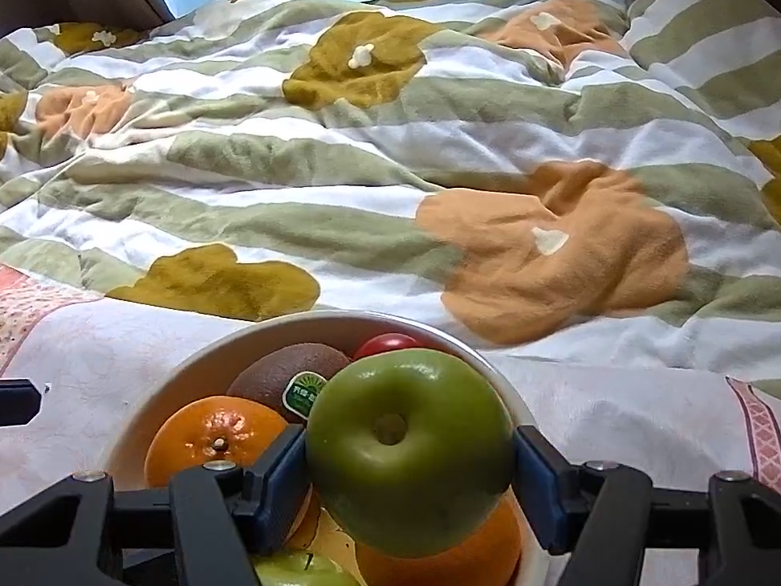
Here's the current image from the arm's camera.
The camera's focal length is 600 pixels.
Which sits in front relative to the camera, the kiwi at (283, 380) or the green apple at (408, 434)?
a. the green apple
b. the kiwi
a
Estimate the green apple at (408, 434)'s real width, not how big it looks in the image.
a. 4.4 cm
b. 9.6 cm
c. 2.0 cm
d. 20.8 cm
a
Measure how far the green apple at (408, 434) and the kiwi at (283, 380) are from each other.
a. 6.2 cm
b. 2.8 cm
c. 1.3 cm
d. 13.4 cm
d
